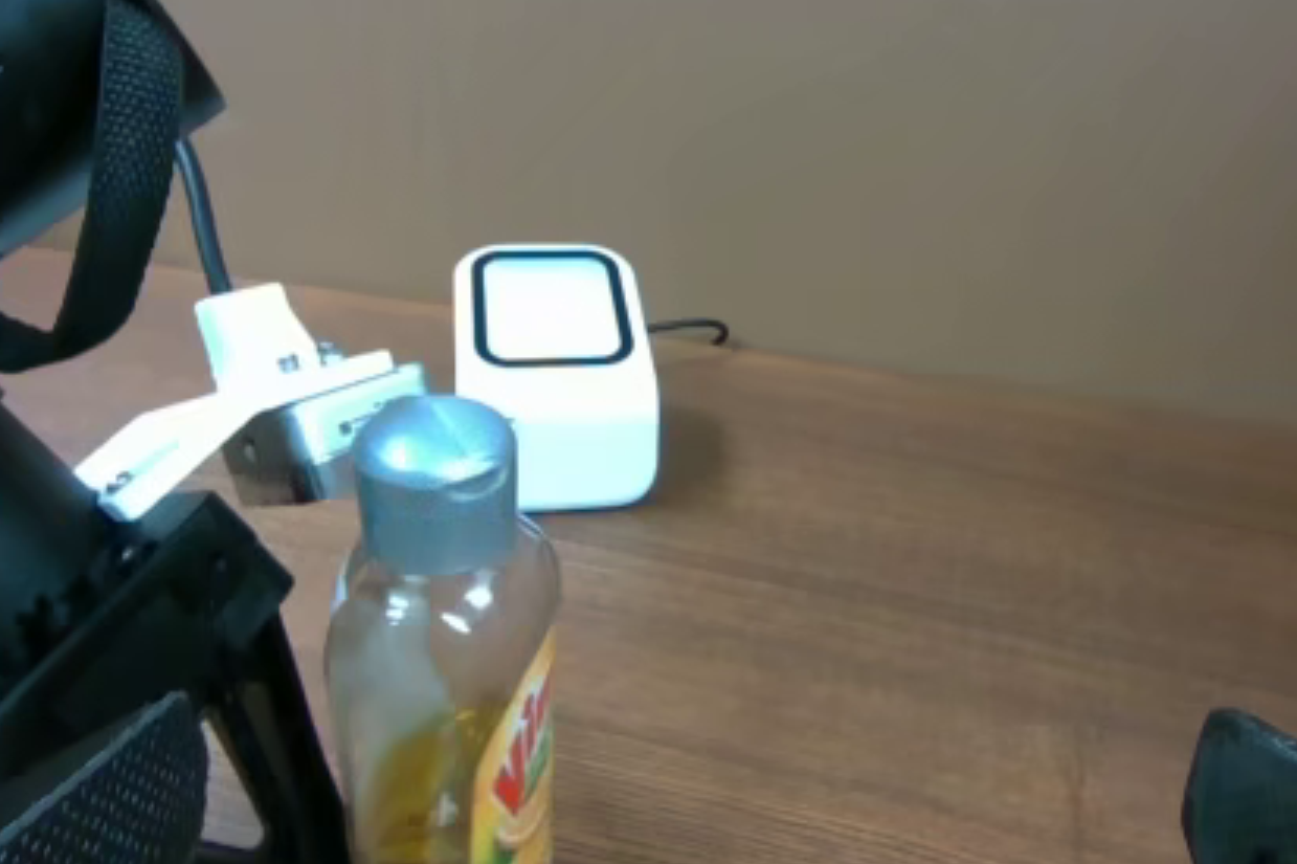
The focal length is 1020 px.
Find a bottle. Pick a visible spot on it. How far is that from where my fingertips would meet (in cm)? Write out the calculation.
Where the fingertips would meet: pixel (694, 757), depth ≈ 9.5 cm
Bottle: pixel (438, 655), depth ≈ 19.5 cm
Ahead = object depth − fingertip depth = 19.5 − 9.5 = 10.0 cm
Right of the fingertips ≈ -4.9 cm
Down from the fingertips ≈ 1.7 cm
Distance = √(ahead² + right² + down²) = √(10.0² + (-4.9)² + 1.7²) = 11.3 cm
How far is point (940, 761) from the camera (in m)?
0.342
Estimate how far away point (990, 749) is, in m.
0.349
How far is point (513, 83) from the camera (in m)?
0.610
